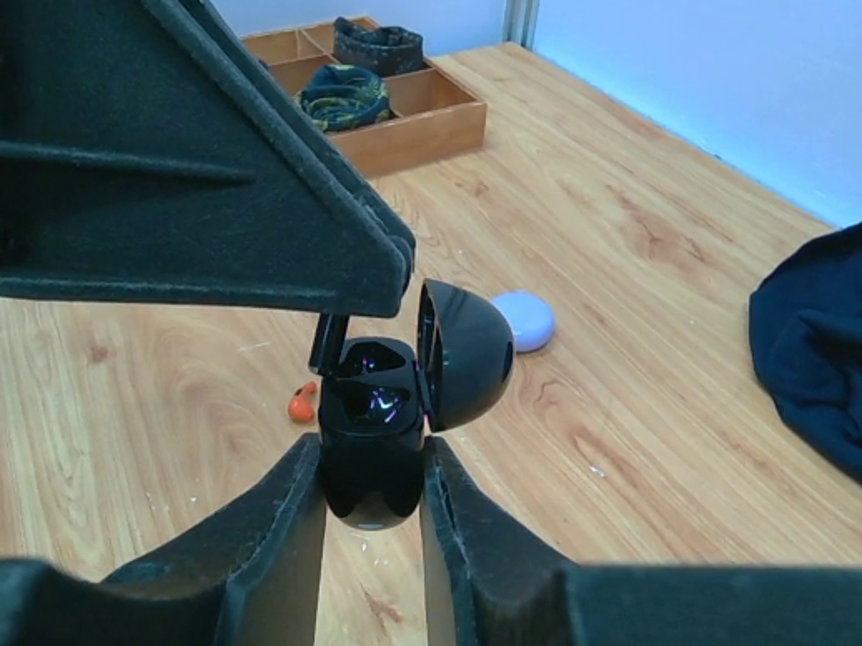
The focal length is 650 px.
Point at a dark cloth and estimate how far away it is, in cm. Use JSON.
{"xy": [386, 50], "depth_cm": 63.0}
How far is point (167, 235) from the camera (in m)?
0.117
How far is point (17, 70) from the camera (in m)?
0.107
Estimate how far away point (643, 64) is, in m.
0.714
